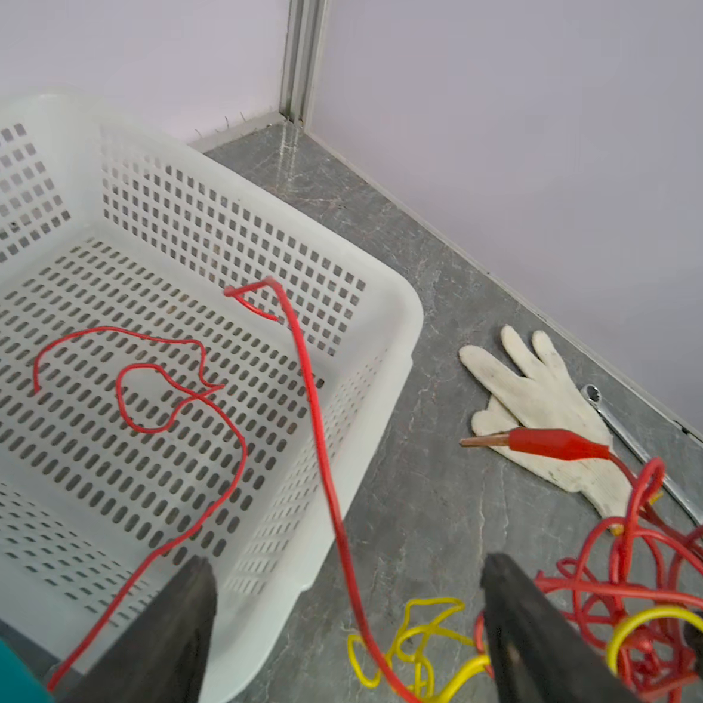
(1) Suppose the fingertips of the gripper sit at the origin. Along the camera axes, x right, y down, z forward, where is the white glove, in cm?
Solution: [19.1, -0.9, 29.4]
